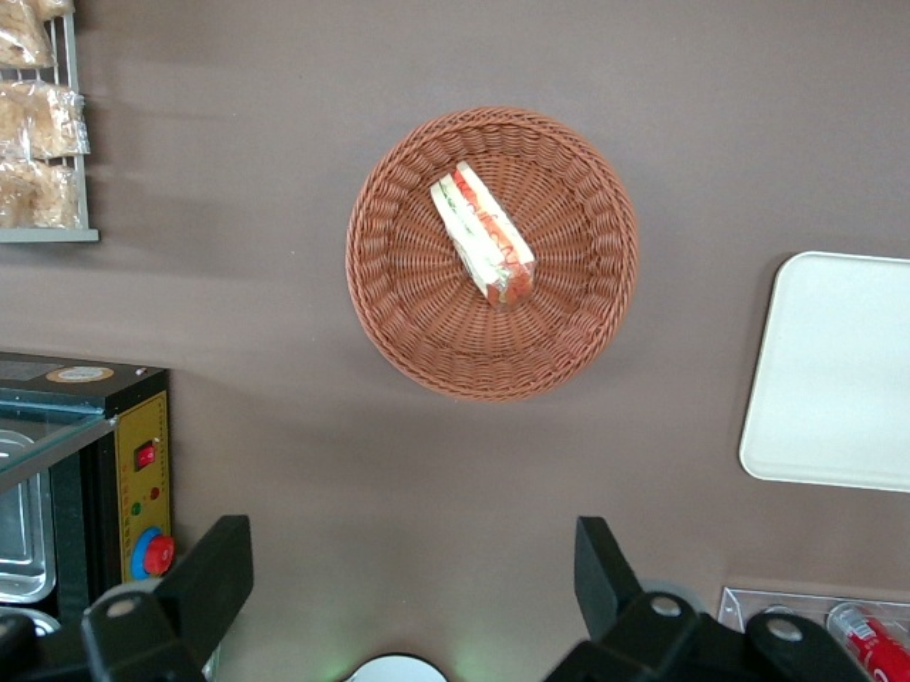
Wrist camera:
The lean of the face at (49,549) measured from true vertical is 68°.
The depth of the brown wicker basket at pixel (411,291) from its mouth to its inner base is 4.5 centimetres.
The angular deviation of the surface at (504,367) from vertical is 40°.
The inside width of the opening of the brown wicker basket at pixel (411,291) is 27.3 centimetres.
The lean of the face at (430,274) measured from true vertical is 89°.
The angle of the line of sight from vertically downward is 12°.
